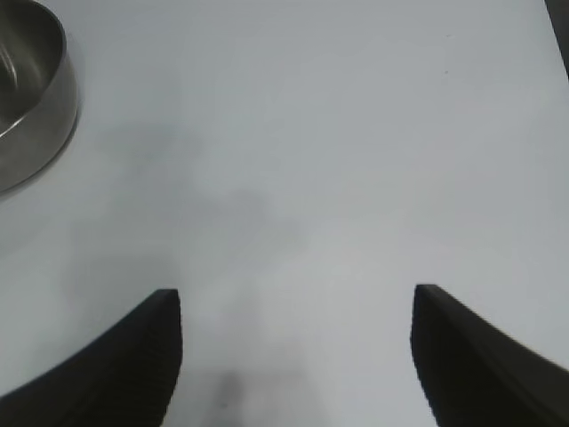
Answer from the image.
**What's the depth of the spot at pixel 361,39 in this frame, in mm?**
Roughly 497 millimeters.

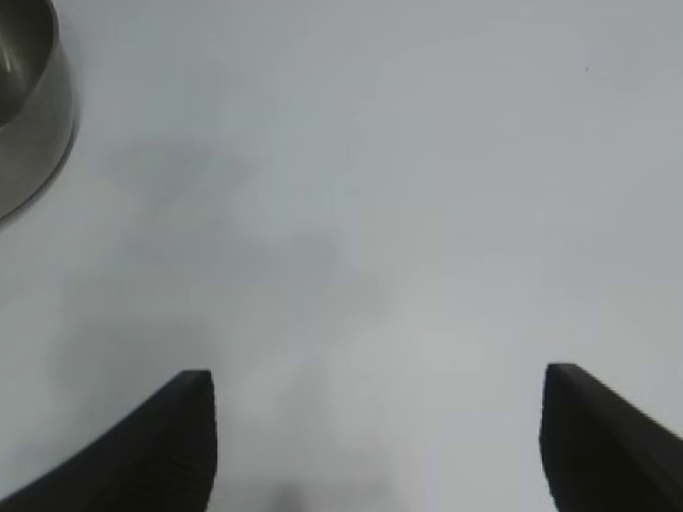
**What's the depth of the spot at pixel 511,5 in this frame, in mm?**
Roughly 501 millimeters.

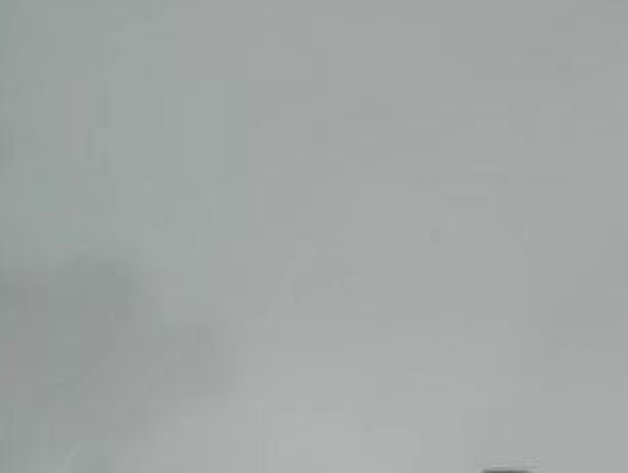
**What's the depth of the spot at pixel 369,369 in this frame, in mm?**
Roughly 372 millimeters.

